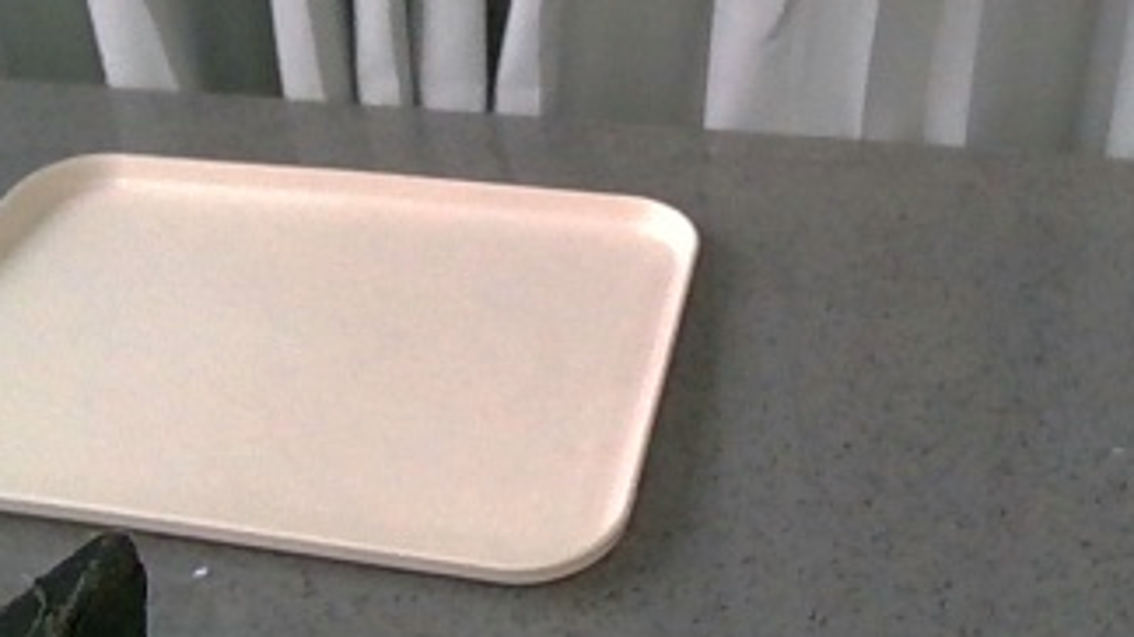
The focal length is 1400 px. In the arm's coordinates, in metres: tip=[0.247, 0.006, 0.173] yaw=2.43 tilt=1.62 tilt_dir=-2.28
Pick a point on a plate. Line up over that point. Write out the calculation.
Plate: at (239, 358)
Going straight down, the gripper lands: below the picture
Offset right in the picture ~ -0.154 m
Offset up in the picture ~ 0.373 m
Picture right, in the arm's axes = (cos(yaw), sin(yaw)) = (cos(2.43), sin(2.43)) = (-0.757, 0.653)
Picture up, in the arm's axes = (-sin(yaw), cos(yaw)) = (-0.653, -0.757)
Move = offset right * picture right + offset up * picture up = -0.154 * (-0.757, 0.653) + 0.373 * (-0.653, -0.757) = (-0.127, -0.383) m
Goal = tip + move = (0.247, 0.006) + (-0.127, -0.383) = (0.120, -0.377) m
Length of the move = sqrt((-0.127)**2 + (-0.383)**2) = 0.404 m
Already lined up (within 0.02 m)? 0.404 >= 0.02, so no
